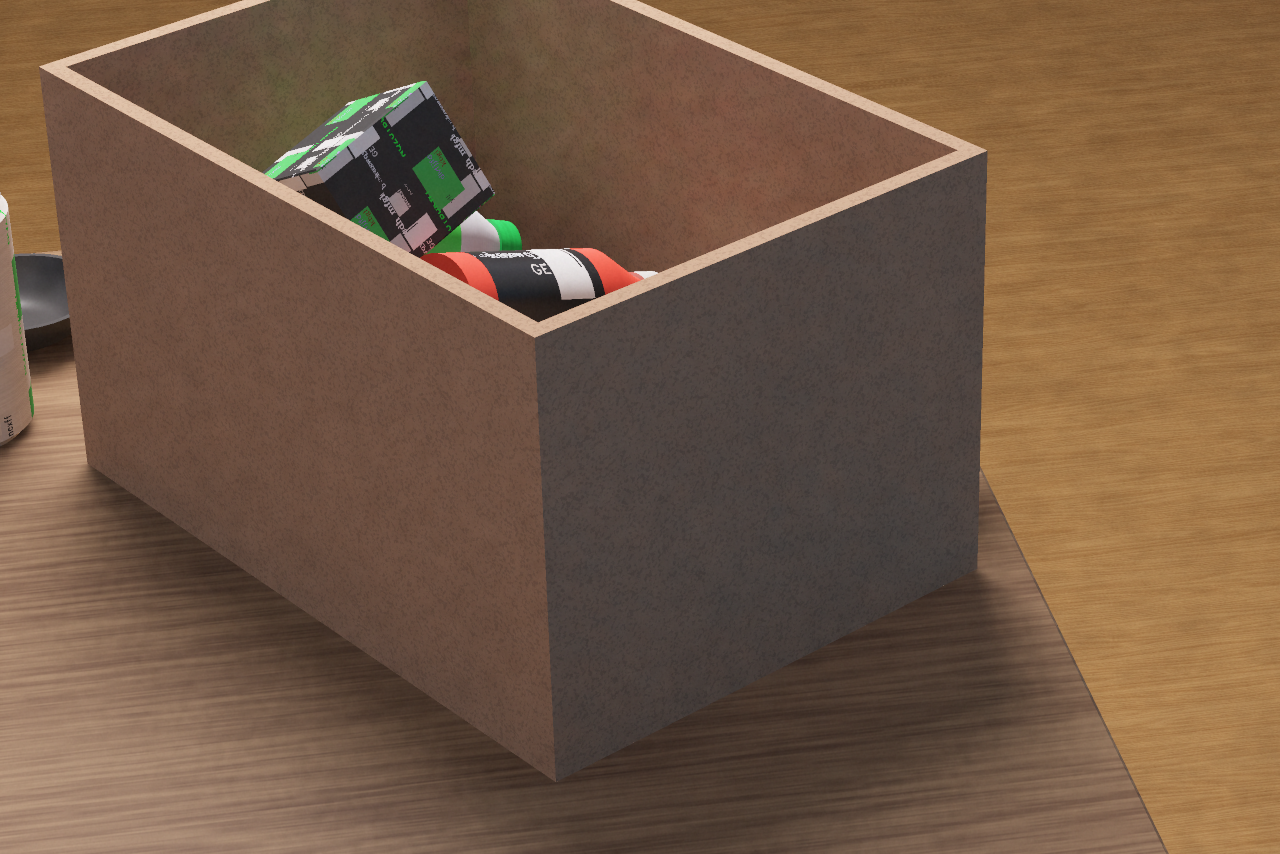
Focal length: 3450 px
**Question:** The spot at pixel 656,562 — depth? Measure in m.
**Answer:** 1.50 metres.

**Question:** The box seen at 390,168 — depth? Measure in m.
**Answer:** 1.58 metres.

**Question:** The spot at pixel 250,348 — depth? Measure in m.
**Answer:** 1.59 metres.

**Question:** The spot at pixel 1230,310 — depth? Measure in m.
**Answer:** 3.59 metres.

**Question:** The spot at pixel 601,591 — depth? Measure in m.
**Answer:** 1.48 metres.

